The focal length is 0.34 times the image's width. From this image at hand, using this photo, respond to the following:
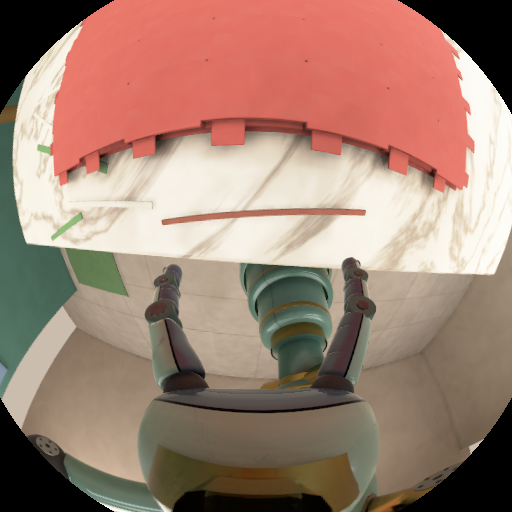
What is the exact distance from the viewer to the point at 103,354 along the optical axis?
1.735m

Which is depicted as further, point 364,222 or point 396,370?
point 396,370

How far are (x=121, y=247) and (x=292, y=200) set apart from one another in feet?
0.860

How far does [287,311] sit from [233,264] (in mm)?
802

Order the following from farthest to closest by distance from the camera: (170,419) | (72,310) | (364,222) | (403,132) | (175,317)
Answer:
(72,310)
(364,222)
(403,132)
(175,317)
(170,419)

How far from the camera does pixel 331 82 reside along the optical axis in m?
0.099

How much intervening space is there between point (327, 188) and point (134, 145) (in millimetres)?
226

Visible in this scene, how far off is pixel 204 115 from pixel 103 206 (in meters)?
0.201

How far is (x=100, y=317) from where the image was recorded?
157.9 cm

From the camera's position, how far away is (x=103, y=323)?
1640mm

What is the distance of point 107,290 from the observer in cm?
129.4

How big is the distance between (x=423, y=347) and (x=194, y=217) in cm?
400.5

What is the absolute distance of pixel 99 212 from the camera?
0.640 feet

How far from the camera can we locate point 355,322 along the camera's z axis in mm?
48

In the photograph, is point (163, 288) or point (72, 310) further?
point (72, 310)

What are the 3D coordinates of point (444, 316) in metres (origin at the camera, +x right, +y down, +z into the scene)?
(2.924, 0.938, 1.475)

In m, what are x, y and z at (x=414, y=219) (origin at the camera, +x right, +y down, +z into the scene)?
(0.239, -0.055, 0.186)

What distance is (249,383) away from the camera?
1.871 meters

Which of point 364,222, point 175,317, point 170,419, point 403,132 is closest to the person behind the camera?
point 170,419

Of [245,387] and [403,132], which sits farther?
[245,387]

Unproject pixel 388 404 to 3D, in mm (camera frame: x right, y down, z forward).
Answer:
(1861, 2086, 1323)

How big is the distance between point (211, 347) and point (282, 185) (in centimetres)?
179.7

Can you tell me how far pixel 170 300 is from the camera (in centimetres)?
6.6
